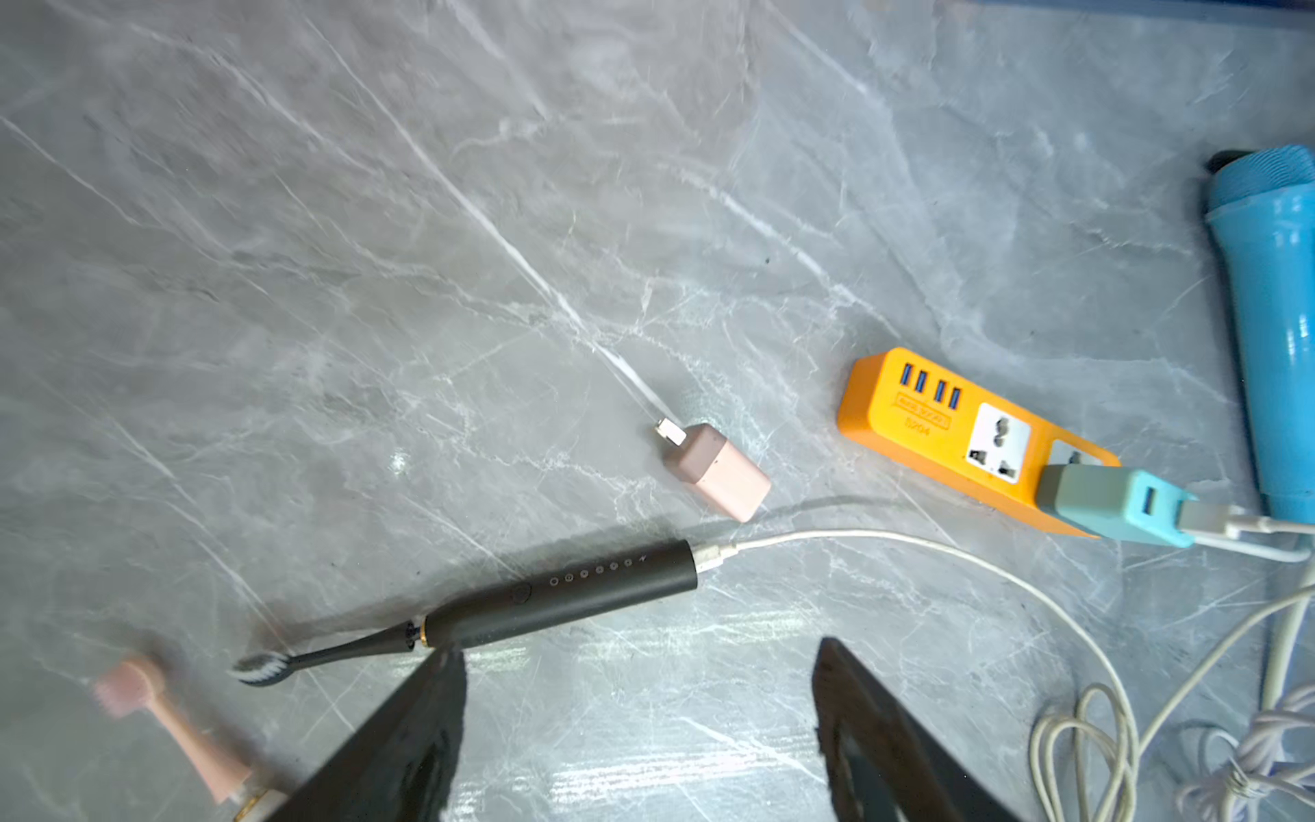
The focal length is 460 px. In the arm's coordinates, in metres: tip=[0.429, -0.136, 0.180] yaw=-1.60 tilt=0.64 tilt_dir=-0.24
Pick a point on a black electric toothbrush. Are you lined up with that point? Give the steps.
Black electric toothbrush: at (569, 593)
Spot straight below the gripper: (599, 551)
Offset right in the picture: about -0.016 m
Offset up in the picture: about -0.016 m
Picture right, in the arm's axes = (cos(yaw), sin(yaw)) = (cos(-1.60), sin(-1.60)) = (-0.029, -1.000)
Picture up, in the arm's axes = (-sin(yaw), cos(yaw)) = (1.000, -0.029)
Move = offset right * picture right + offset up * picture up = -0.016 * (-0.029, -1.000) + (-0.016) * (1.000, -0.029) = (-0.016, 0.016) m
New position = tip + move = (0.429, -0.136) + (-0.016, 0.016) = (0.413, -0.120) m
Distance to move = sqrt((-0.016)^2 + 0.016^2) = 0.023 m
Lined up (within 0.02 m)? 0.023 >= 0.02, so no
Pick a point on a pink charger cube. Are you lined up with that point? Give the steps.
Pink charger cube: at (719, 472)
Spot straight below the gripper: (599, 551)
Offset right in the picture: about 0.056 m
Offset up in the picture: about 0.039 m
Picture right, in the arm's axes = (cos(yaw), sin(yaw)) = (cos(-1.60), sin(-1.60)) = (-0.029, -1.000)
Picture up, in the arm's axes = (-sin(yaw), cos(yaw)) = (1.000, -0.029)
Move = offset right * picture right + offset up * picture up = 0.056 * (-0.029, -1.000) + 0.039 * (1.000, -0.029) = (0.037, -0.057) m
New position = tip + move = (0.429, -0.136) + (0.037, -0.057) = (0.466, -0.193) m
Distance to move = sqrt(0.037^2 + (-0.057)^2) = 0.068 m
Lined up (within 0.02 m)? 0.068 >= 0.02, so no
